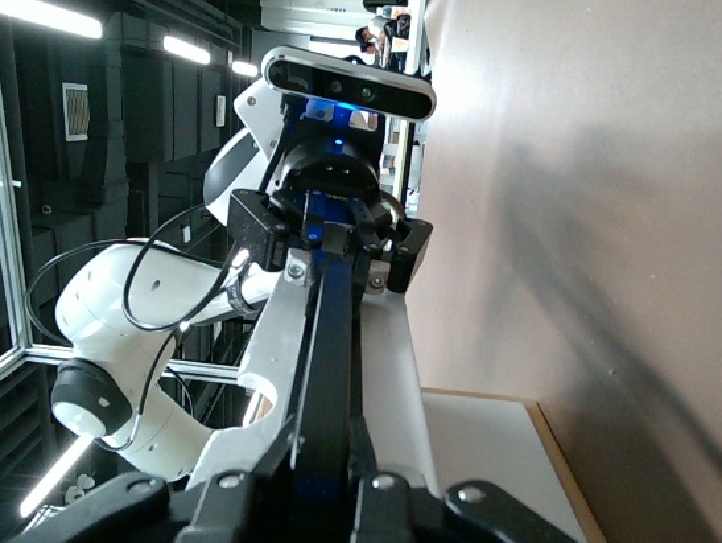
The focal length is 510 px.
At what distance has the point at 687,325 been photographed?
9.09 inches

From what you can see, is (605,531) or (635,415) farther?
(605,531)

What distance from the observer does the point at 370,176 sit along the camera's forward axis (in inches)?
12.51

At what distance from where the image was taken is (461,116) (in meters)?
0.854

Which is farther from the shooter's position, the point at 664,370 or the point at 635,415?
the point at 635,415

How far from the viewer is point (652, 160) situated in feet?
0.887

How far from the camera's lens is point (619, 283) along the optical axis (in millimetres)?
294

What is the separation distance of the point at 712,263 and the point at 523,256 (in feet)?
0.821

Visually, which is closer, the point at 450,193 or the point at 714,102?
the point at 714,102

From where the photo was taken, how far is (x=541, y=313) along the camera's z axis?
16.14 inches

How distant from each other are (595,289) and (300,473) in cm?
25.8

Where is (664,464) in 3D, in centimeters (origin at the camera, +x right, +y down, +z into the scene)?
(14.1, 9.0, 23.8)

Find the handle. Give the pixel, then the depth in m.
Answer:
(326, 361), 0.169 m

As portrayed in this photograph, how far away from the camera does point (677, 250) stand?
242 millimetres

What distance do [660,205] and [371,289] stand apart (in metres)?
0.156

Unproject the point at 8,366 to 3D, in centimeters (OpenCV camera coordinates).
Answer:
(-102.2, 27.6, 147.7)

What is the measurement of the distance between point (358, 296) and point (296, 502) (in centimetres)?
13.6

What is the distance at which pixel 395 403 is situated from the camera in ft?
0.651
